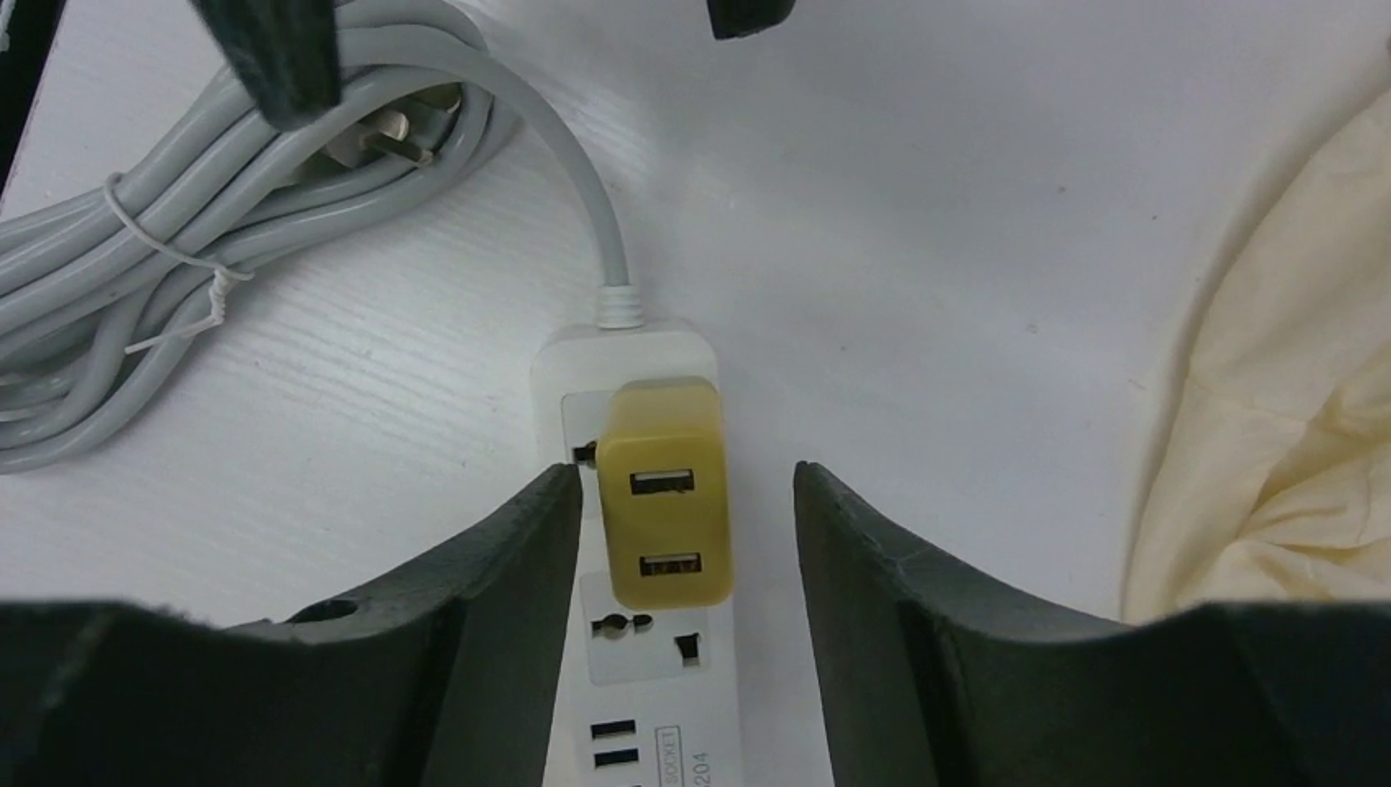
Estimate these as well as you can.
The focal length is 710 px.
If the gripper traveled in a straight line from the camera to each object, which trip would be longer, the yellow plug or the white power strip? the white power strip
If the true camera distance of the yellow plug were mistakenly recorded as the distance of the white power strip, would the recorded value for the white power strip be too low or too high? too low
